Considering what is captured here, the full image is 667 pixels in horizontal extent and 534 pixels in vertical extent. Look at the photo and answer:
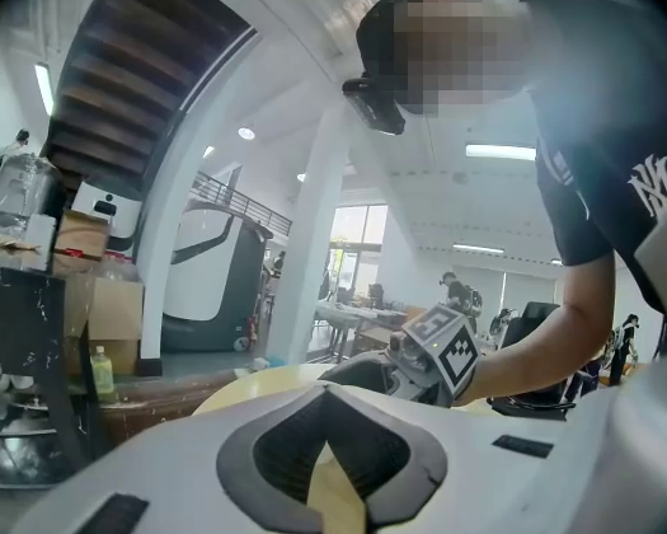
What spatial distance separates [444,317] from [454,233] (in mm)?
5085

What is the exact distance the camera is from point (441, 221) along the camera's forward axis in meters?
4.029

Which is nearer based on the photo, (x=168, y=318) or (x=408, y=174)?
(x=168, y=318)

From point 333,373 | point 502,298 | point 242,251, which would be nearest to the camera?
point 333,373

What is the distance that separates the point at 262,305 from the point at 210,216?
98.7cm

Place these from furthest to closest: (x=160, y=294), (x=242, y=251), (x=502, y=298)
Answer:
1. (x=502, y=298)
2. (x=242, y=251)
3. (x=160, y=294)

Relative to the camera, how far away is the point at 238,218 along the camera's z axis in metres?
1.303

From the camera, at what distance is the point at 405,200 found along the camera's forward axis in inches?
140.71

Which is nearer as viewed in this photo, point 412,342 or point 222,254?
point 412,342

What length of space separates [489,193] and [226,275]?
3788 millimetres

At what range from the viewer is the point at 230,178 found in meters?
6.320

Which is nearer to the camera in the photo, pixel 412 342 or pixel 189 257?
pixel 412 342

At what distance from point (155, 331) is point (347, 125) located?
6.930 ft

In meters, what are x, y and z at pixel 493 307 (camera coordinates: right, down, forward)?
(4.871, 1.099, 4.782)

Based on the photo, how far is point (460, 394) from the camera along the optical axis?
0.181m

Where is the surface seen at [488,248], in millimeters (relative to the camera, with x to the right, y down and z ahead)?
(3683, -518, 3900)

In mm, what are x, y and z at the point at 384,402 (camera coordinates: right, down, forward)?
(25, 65, 78)

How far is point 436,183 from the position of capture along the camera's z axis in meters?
2.622

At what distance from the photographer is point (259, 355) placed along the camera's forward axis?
1.364 m

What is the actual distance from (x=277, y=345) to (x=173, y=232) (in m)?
0.994

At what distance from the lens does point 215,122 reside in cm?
84.5

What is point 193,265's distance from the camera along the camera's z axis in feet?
3.520

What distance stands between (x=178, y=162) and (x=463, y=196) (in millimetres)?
3767
